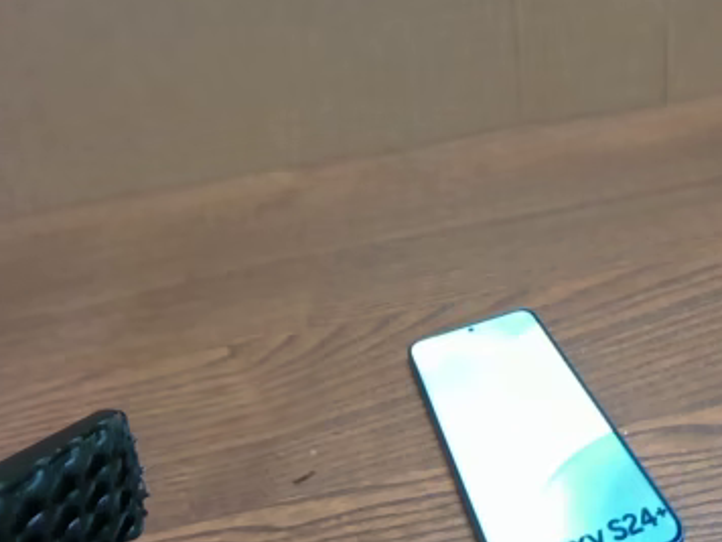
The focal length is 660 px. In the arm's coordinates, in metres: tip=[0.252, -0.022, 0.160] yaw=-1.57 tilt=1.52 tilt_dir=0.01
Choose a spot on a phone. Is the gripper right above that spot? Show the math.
Phone: at (540, 443)
Going straight down, the gripper lands: below the image
Offset right in the image ≈ 0.021 m
Offset up in the image ≈ 0.141 m
Image right, in the arm's axes = (cos(yaw), sin(yaw)) = (cos(-1.57), sin(-1.57)) = (0.001, -1.000)
Image up, in the arm's axes = (-sin(yaw), cos(yaw)) = (1.000, 0.001)
Move = offset right × image right + offset up × image up = 0.021 × (0.001, -1.000) + 0.141 × (1.000, 0.001) = (0.141, -0.021) m
Goal = tip + move = (0.252, -0.022) + (0.141, -0.021) = (0.393, -0.043) m
Distance to move = √(0.141² + (-0.021)²) = 0.143 m
Lined up (within 0.02 m)? 0.143 ≥ 0.02, so no
